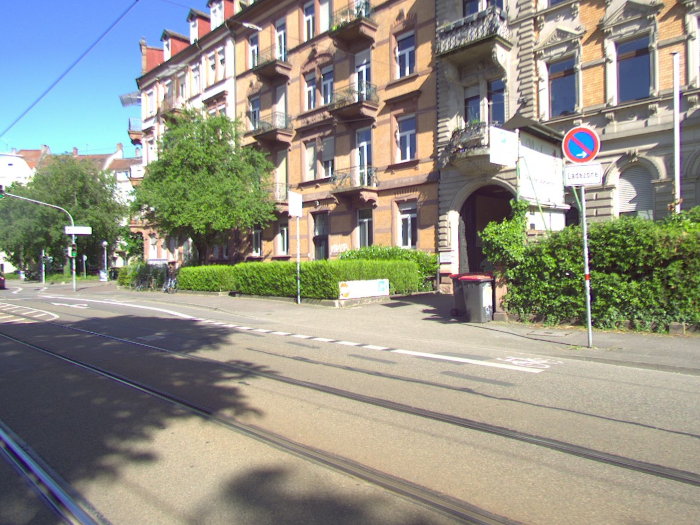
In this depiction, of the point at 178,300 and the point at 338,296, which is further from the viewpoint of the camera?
the point at 178,300

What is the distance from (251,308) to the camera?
18.0 metres

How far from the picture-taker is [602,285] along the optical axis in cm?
987

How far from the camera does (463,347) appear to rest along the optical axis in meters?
9.28

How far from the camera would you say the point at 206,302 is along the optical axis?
2207cm

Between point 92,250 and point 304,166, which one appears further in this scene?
point 92,250

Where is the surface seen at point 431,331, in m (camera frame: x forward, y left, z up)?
(11.39, -1.88, -1.54)

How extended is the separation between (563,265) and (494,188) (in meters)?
8.46

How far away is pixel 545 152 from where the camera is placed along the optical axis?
41.4ft

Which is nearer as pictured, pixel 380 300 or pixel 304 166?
pixel 380 300

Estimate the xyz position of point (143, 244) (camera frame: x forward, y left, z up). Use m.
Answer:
(39.92, 16.42, 1.40)

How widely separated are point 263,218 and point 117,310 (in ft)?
25.4

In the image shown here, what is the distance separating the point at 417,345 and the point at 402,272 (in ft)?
27.8

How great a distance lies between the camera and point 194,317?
16.5 metres

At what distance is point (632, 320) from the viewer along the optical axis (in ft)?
31.3

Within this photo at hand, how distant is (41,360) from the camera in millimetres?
8851

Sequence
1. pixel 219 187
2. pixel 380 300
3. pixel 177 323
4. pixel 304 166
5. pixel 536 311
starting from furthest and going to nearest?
pixel 304 166 → pixel 219 187 → pixel 380 300 → pixel 177 323 → pixel 536 311

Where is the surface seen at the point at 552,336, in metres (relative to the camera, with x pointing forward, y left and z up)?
(9.90, -4.06, -1.45)

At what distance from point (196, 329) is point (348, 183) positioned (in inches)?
498

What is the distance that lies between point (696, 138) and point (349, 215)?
549 inches

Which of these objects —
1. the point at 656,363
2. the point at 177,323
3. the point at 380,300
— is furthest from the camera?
the point at 380,300

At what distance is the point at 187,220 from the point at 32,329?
9.60m

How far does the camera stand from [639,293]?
370 inches
